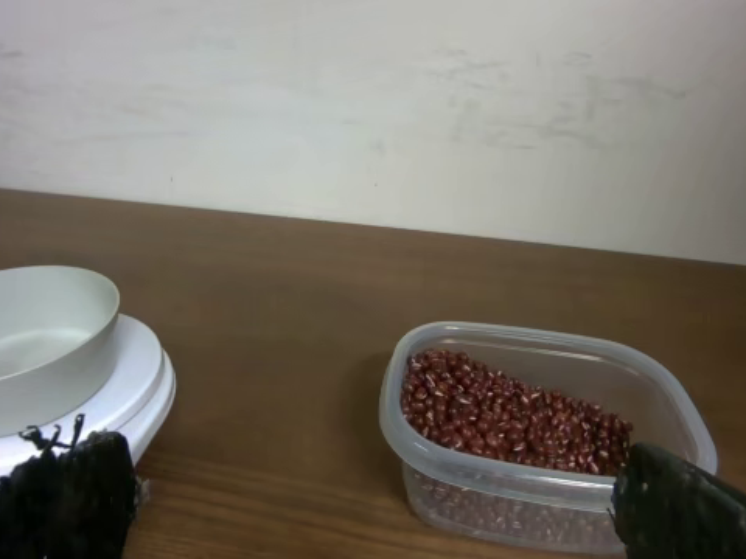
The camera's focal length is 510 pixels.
Q1. The white bowl @ (2, 356) — left of the gripper or not? Answer yes or no.
A1. yes

Q2. Depth to the white bowl @ (2, 356), please. Answer in a sentence.
A2. The white bowl @ (2, 356) is at a depth of 12.4 inches.

